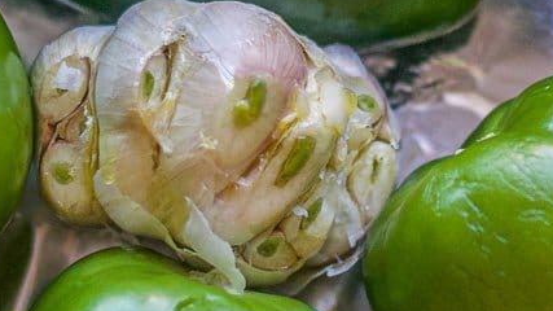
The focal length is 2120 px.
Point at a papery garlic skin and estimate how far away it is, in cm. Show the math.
Pixel: (214, 138)
Endpoints: (34, 91), (394, 184)
Size in pixels = √((394 − 34)² + (184 − 91)²) = 372 px
Real size ≈ 5.1 cm
Depth = focal length × real size ÷ size in pixels = 2120 × 5.1 ÷ 372 = 29.1 cm
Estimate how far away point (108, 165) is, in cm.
29.1
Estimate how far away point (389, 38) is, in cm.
31.2
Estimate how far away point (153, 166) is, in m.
0.288
